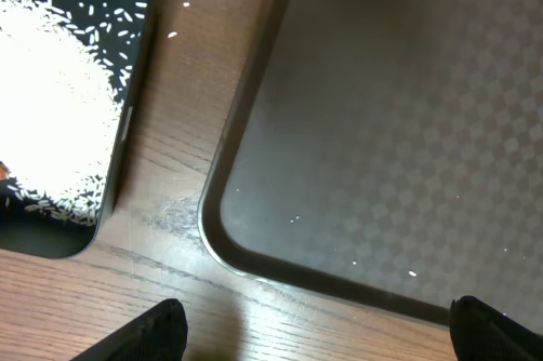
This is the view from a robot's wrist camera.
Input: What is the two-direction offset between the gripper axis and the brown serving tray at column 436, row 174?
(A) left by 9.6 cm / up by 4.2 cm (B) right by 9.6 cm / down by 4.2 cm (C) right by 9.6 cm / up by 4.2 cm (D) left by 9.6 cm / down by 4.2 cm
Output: B
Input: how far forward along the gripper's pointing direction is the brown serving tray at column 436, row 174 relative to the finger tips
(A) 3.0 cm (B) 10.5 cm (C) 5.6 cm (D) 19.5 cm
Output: D
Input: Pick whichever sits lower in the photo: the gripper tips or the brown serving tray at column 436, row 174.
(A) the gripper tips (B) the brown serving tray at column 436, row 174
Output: A
